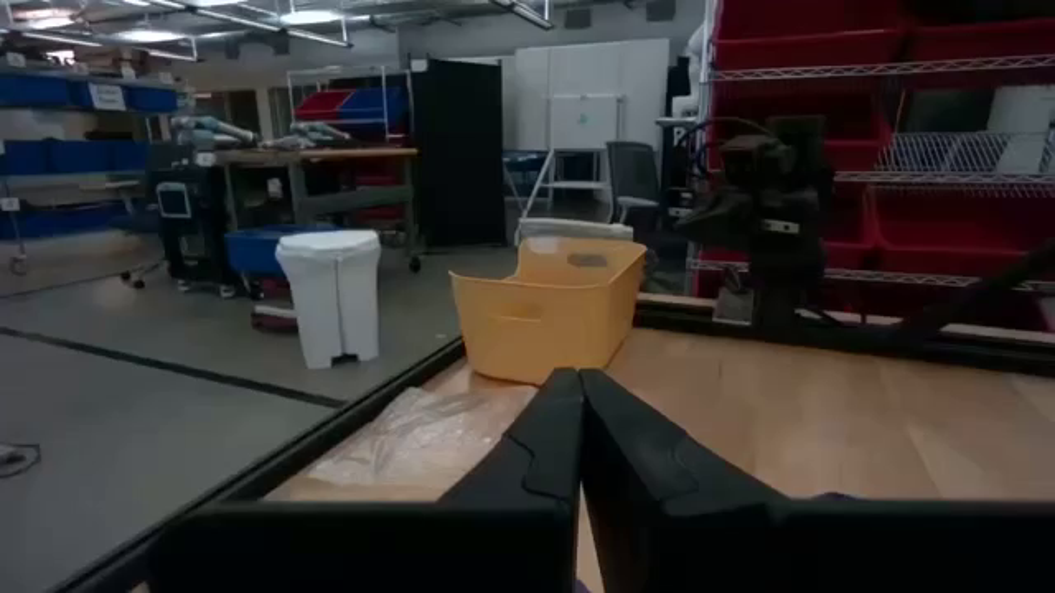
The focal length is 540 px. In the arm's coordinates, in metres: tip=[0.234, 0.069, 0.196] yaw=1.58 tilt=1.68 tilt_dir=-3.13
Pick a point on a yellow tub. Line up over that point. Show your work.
Yellow tub: at (548, 310)
Where the gripper would land: below the picture
Offset right in the picture ≈ 0.006 m
Offset up in the picture ≈ 0.419 m
Picture right, in the arm's axes = (cos(yaw), sin(yaw)) = (cos(1.58), sin(1.58)) = (-0.009, 1.000)
Picture up, in the arm's axes = (-sin(yaw), cos(yaw)) = (-1.000, -0.009)
Move = offset right × picture right + offset up × picture up = 0.006 × (-0.009, 1.000) + 0.419 × (-1.000, -0.009) = (-0.419, 0.002) m
New position = tip + move = (0.234, 0.069) + (-0.419, 0.002) = (-0.185, 0.071) m
Length of the move = √((-0.419)² + 0.002²) = 0.419 m
Lined up before the move (within 0.02 m)? 0.419 ≥ 0.02, so no
